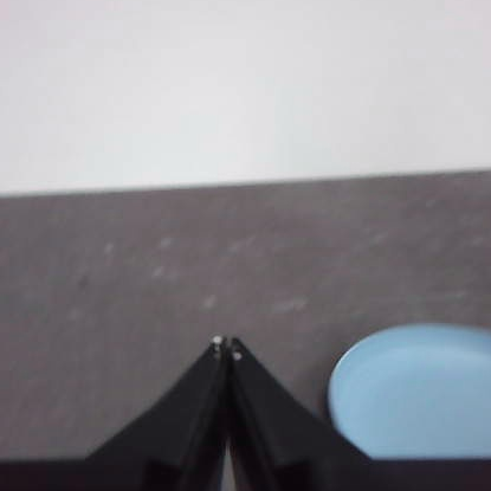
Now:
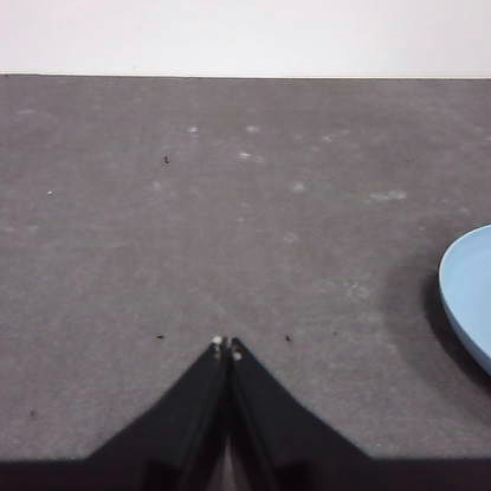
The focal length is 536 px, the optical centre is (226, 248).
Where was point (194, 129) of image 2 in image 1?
[110, 248]
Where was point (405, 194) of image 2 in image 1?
[304, 302]
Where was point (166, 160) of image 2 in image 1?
[82, 285]
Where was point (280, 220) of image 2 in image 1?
[193, 341]
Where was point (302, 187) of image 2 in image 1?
[212, 302]
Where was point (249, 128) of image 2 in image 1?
[163, 242]
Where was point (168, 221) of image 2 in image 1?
[85, 353]
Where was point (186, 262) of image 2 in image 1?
[103, 397]
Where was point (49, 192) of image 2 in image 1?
out of view
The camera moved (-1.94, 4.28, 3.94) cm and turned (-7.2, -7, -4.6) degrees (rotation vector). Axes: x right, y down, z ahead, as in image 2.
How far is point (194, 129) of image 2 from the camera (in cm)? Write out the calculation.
Match in image 1: (110, 248)
Lens distortion: small
With the camera's turn undone = (110, 248) rotated by (7.2, 7, 4.6) degrees = (179, 174)
Disparity in y = 174 - 129 = 45 px
Pixels from centre = 174 - 248 = -74 px
Depth = (focal length × move down - pixels from centre × move ahead) / disparity = (536 × 4.28 - (-74) × 3.94) / 45 = (2294.08 - (-291.56)) / 45 = 2585.64 / 45 = 57.5 cm
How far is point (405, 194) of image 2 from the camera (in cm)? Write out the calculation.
Match in image 1: (304, 302)
Lens distortion: small
With the camera's turn undone = (304, 302) rotated by (7.2, 7, 4.6) degrees = (370, 244)
Disparity in y = 244 - 194 = 50 px
Pixels from centre = 244 - 248 = -4 px
Depth = (focal length × move down - pixels from centre × move ahead) / disparity = (536 × 4.28 - (-4) × 3.94) / 50 = (2294.08 - (-15.76)) / 50 = 2309.84 / 50 = 46.2 cm
